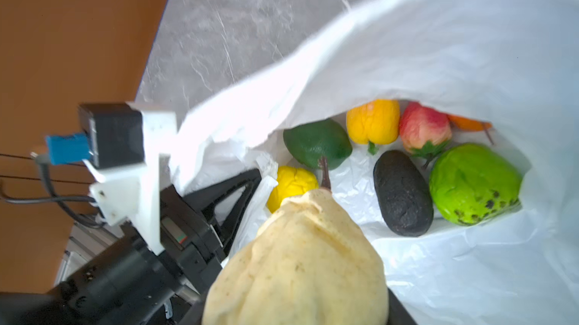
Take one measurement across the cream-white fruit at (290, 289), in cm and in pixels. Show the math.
True size: about 6.2 cm
Edge pixels: (210, 289), (387, 289)
Size in the image = 387 - 210 = 177 px
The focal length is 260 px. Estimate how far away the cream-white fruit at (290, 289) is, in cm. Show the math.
Depth = focal length * true size / size in the image = 260 * 6.2 / 177 = 9.1 cm
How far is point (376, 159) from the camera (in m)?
0.323
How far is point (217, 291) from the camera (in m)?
0.087
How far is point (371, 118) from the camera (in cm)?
27.1
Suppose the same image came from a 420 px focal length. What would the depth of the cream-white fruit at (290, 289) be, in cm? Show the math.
Depth = focal length * true size / size in the image = 420 * 6.2 / 177 = 14.7 cm
